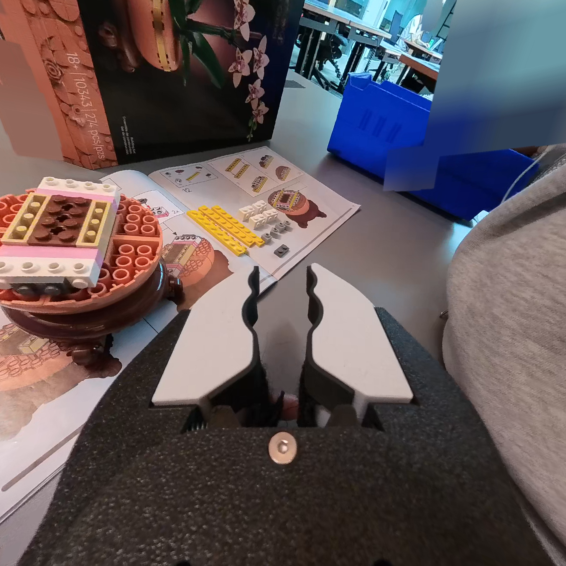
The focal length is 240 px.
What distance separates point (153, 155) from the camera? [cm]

26.1cm

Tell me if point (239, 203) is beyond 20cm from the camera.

yep

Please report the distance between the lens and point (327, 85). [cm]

336.8cm

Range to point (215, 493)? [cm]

4.4cm

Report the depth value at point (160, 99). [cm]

22.9cm

